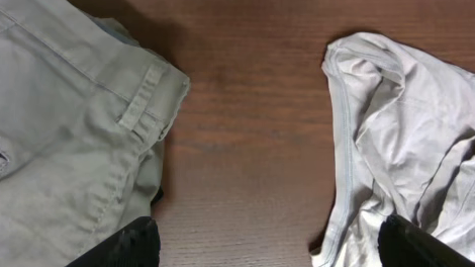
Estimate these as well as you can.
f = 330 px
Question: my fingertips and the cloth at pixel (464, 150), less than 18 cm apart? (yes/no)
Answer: no

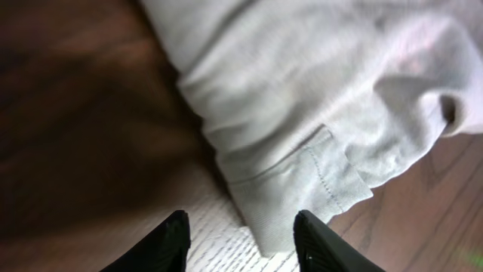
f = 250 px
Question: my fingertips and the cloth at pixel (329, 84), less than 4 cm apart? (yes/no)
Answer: no

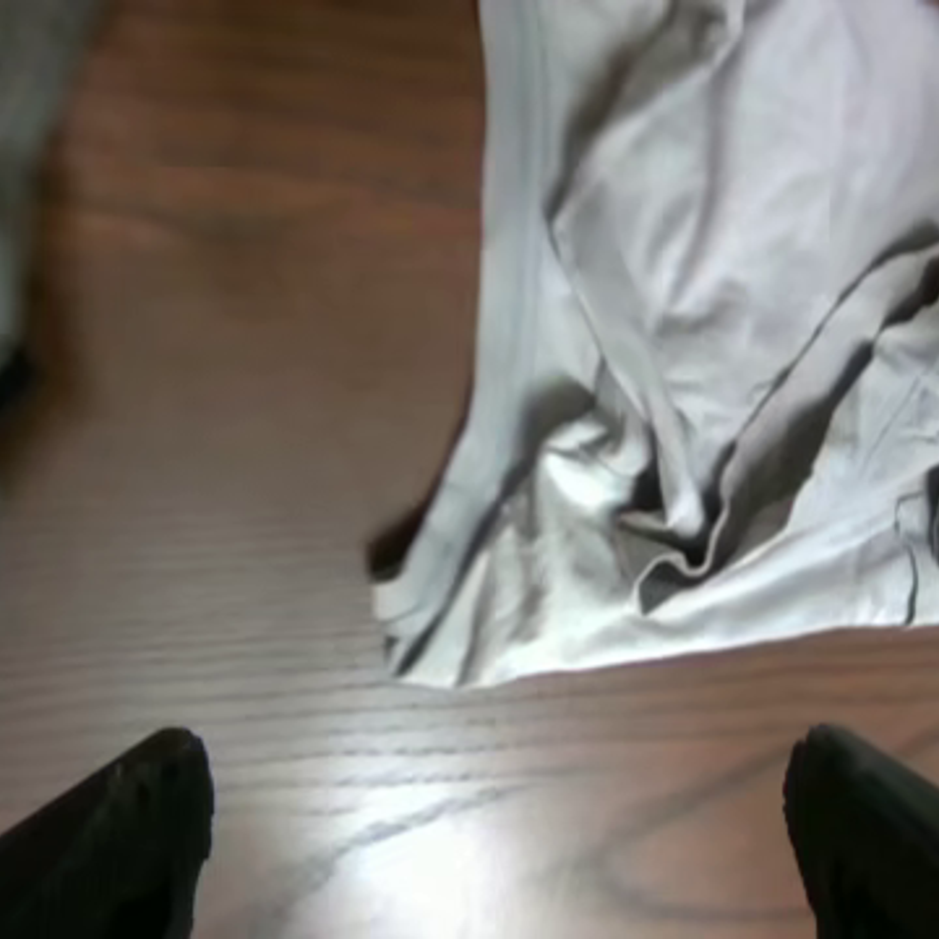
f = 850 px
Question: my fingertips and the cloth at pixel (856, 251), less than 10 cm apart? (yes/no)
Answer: no

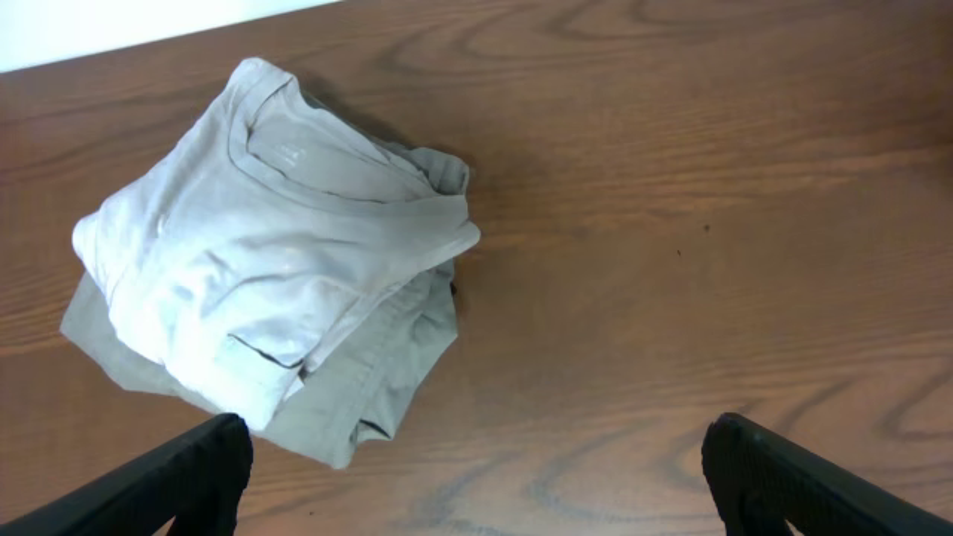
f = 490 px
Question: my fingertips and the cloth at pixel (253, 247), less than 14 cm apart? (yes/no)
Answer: no

